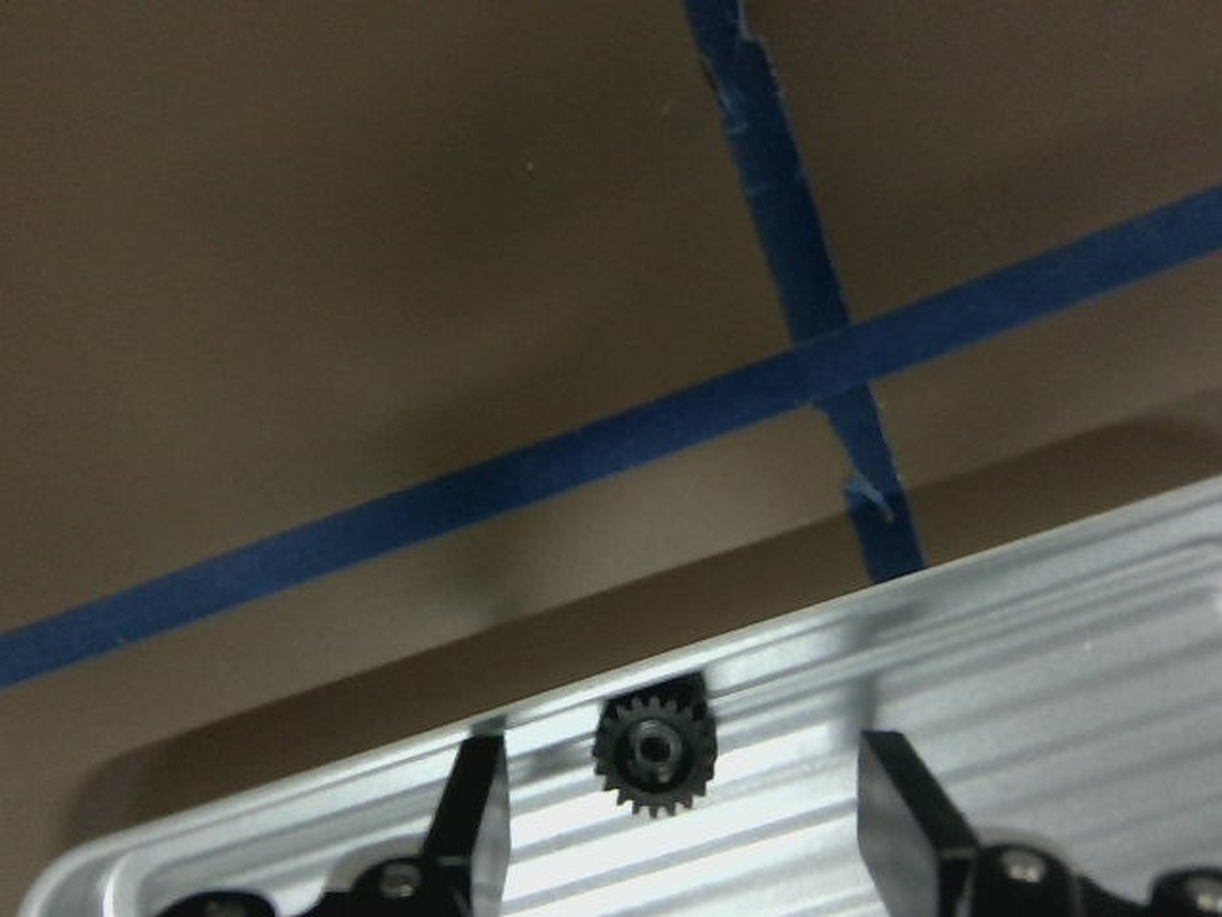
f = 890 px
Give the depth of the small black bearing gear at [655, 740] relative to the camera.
Maybe 15 centimetres.
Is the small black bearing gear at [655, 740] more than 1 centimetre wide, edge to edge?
Yes.
